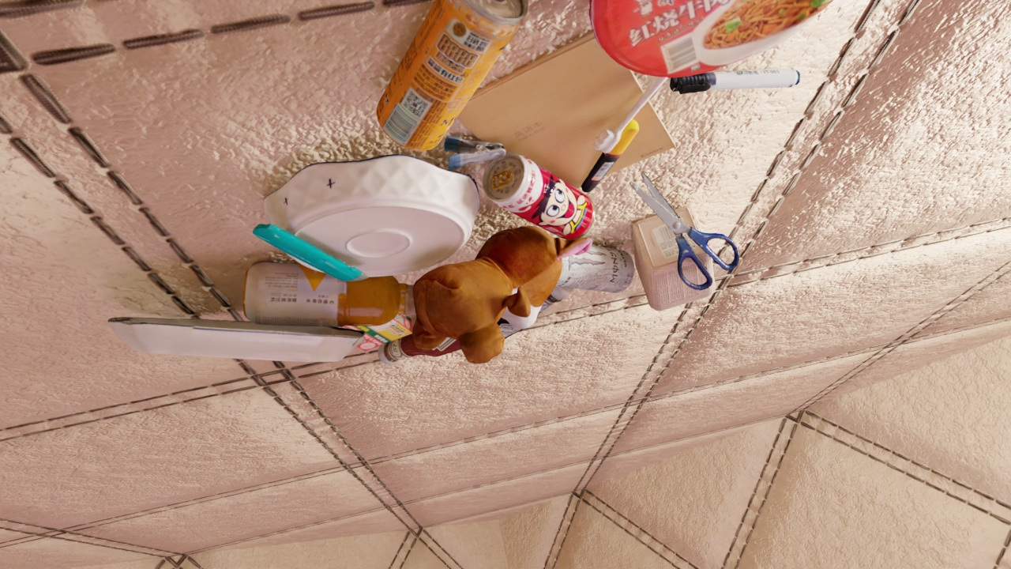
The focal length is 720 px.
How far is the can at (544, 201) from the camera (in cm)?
72.8
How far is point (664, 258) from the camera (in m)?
0.878
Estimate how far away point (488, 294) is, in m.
0.726
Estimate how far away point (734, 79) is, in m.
0.658
